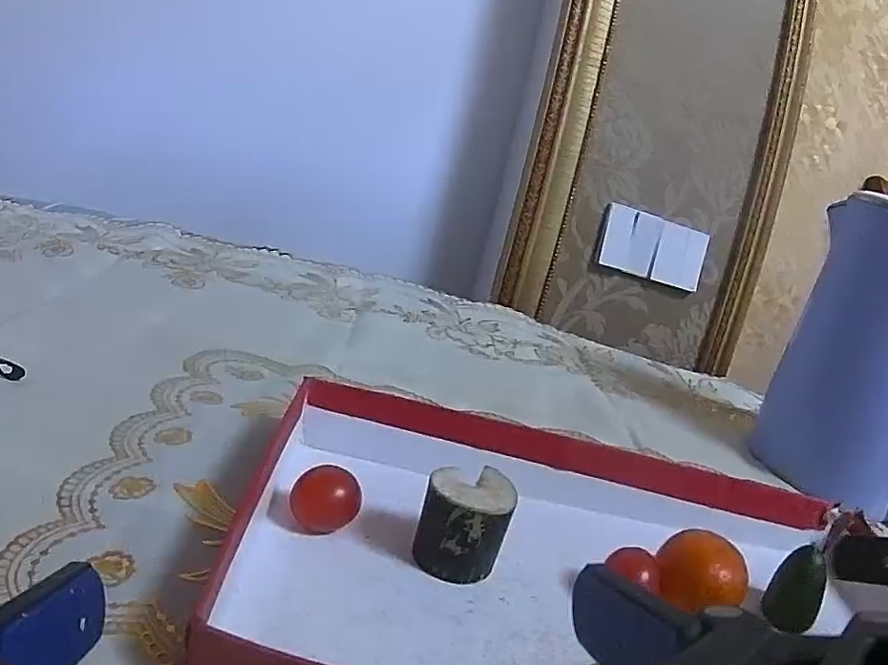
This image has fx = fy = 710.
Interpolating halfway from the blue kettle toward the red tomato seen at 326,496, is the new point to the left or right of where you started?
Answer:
left
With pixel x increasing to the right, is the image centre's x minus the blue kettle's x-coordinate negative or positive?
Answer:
negative
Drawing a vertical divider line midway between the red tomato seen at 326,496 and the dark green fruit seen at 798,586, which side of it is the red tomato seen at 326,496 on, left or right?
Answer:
left
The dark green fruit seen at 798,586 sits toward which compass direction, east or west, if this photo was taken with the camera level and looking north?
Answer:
east
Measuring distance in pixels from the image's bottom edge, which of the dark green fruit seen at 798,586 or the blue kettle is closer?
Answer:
the dark green fruit
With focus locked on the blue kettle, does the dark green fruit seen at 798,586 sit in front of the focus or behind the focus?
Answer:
in front of the focus
